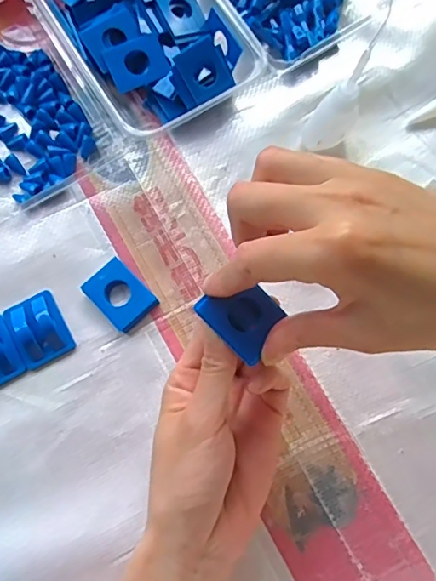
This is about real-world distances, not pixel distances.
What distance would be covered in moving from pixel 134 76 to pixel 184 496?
0.923 feet

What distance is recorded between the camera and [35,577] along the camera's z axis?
0.32m

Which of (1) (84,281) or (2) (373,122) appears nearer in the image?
(1) (84,281)

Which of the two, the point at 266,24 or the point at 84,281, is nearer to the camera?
the point at 84,281

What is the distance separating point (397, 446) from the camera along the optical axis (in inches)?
13.44

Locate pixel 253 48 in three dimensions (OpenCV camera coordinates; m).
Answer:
(0.024, -0.167, 0.365)

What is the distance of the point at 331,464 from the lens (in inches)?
13.14

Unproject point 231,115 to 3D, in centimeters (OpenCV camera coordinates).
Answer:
(0.9, -13.0, 39.3)

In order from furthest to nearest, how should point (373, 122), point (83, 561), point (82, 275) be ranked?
point (373, 122)
point (82, 275)
point (83, 561)

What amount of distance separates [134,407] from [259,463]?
9.1cm

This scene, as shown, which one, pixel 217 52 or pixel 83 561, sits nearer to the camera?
pixel 83 561

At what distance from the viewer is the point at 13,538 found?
319mm

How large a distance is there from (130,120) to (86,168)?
1.94 inches

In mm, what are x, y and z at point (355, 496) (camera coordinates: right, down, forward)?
(84, 127, 331)

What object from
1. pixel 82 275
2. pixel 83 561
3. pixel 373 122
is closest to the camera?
pixel 83 561

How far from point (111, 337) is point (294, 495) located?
154 millimetres

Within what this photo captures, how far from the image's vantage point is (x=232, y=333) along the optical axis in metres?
0.27

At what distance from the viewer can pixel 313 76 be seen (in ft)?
1.33

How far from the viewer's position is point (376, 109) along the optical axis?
39.8 centimetres

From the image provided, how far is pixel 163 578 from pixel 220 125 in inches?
11.63

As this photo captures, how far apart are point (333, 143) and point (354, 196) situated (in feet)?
0.62

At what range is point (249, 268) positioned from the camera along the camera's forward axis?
231 millimetres

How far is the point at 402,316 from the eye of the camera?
221 mm
